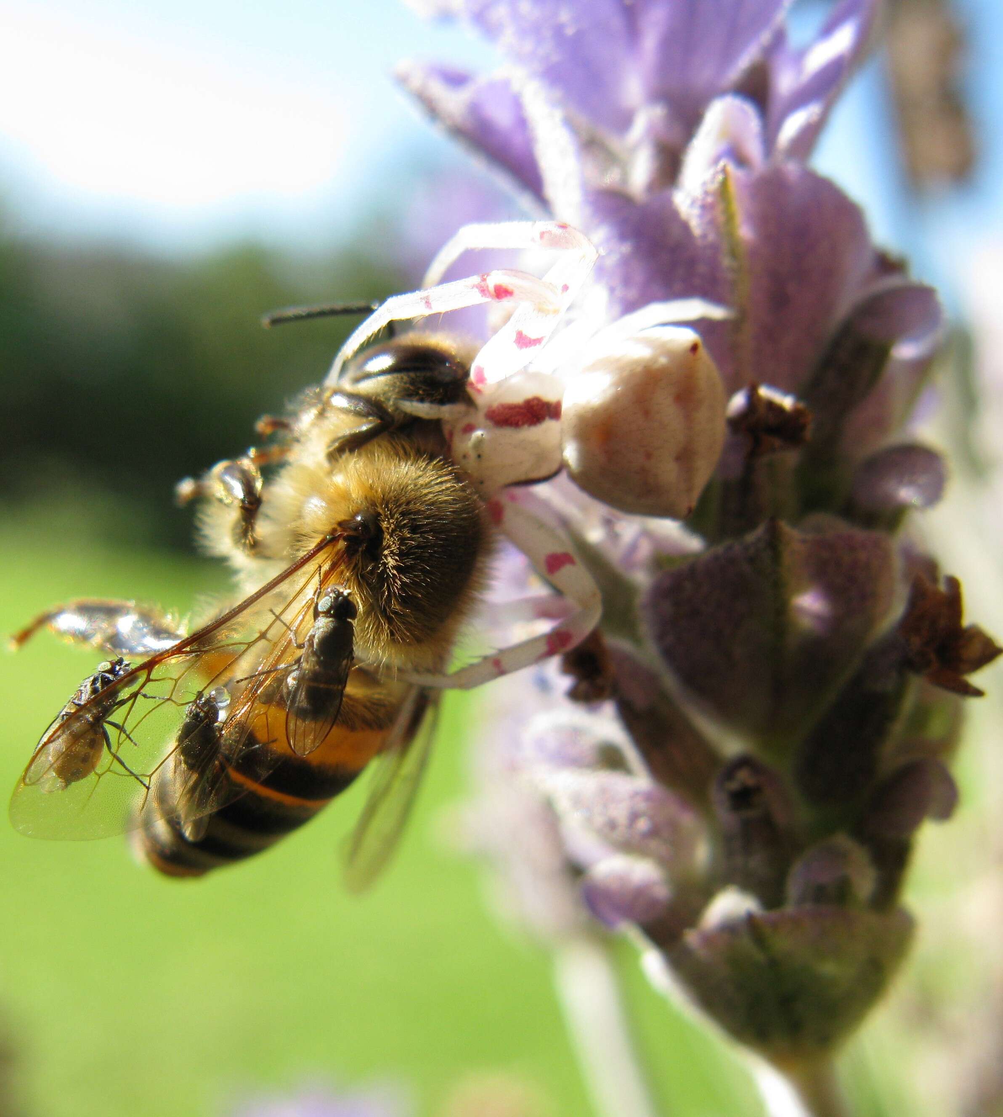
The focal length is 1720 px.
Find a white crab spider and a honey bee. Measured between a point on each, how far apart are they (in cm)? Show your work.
White crab spider: pixel (519, 406), depth ≈ 3.8 cm
Honey bee: pixel (306, 621), depth ≈ 3.7 cm
Offset in the image plane ≈ 0.7 cm
Depth offset = 3.8 - 3.7 = 0.1 cm
Straight-line distance = sqrt(offset in the image plane^2 + depth offset^2) = sqrt(0.7^2 + 0.1^2) = 0.7 cm
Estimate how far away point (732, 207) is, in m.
0.036
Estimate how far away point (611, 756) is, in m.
0.041
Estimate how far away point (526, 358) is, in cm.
3.7
